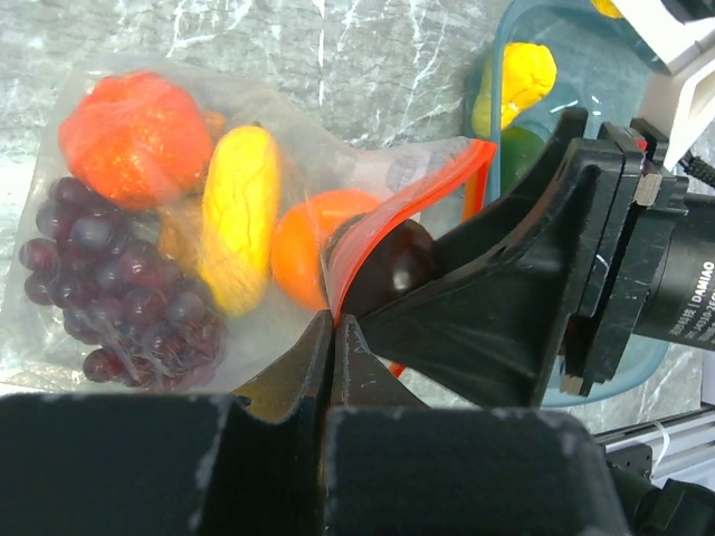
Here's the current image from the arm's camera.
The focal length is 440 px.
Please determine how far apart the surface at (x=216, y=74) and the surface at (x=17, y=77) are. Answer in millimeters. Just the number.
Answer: 122
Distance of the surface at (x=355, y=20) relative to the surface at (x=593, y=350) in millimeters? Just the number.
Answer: 332
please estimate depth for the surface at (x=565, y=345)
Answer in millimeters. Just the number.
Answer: 169
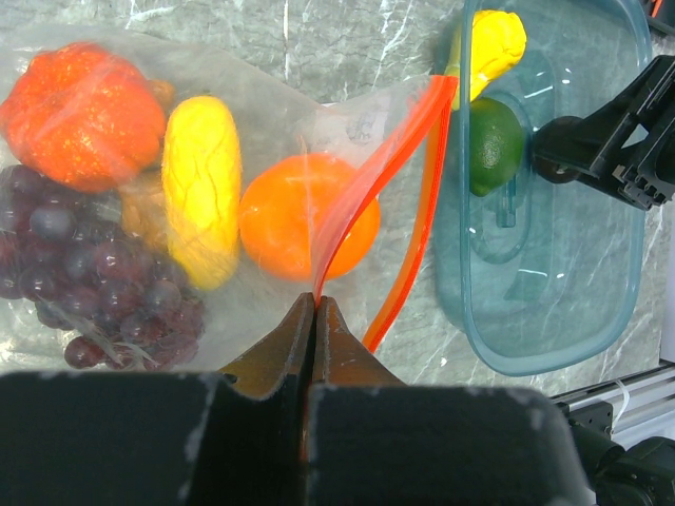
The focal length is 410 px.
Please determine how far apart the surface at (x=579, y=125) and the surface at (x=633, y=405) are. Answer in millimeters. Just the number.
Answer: 460
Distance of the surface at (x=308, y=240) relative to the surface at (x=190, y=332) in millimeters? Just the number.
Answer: 108
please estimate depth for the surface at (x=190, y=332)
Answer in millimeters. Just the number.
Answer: 278
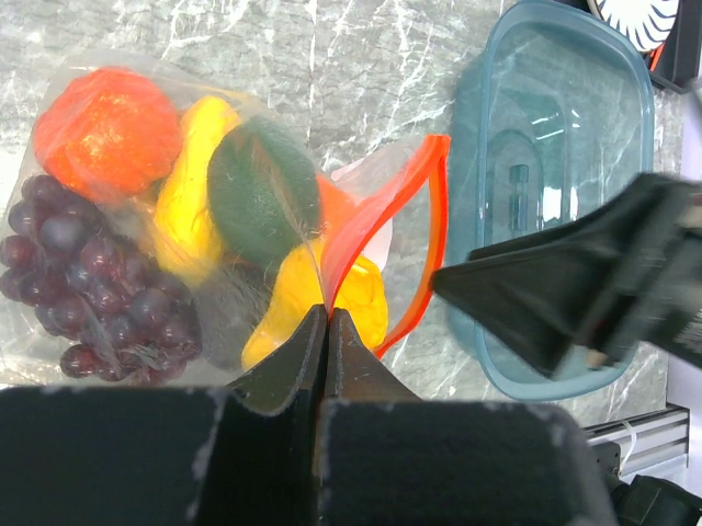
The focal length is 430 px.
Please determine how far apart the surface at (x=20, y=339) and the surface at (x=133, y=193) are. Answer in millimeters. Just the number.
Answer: 132
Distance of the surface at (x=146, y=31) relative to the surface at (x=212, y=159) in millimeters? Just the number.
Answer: 150
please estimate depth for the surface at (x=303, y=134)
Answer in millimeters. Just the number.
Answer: 360
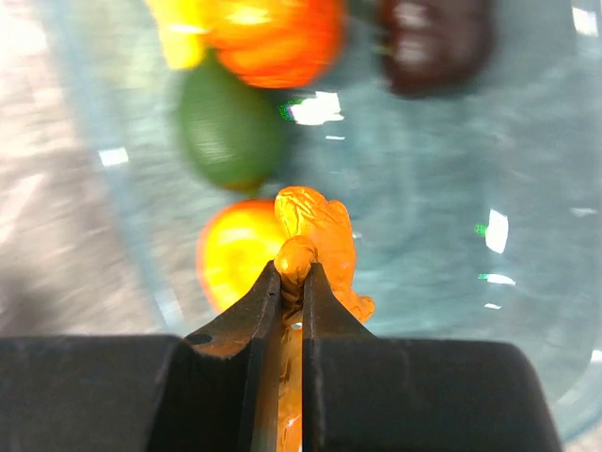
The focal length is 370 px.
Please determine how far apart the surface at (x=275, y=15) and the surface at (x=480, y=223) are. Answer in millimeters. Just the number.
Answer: 175
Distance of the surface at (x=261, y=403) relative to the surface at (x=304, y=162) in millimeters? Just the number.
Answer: 208
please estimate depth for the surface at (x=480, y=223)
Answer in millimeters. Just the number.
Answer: 239
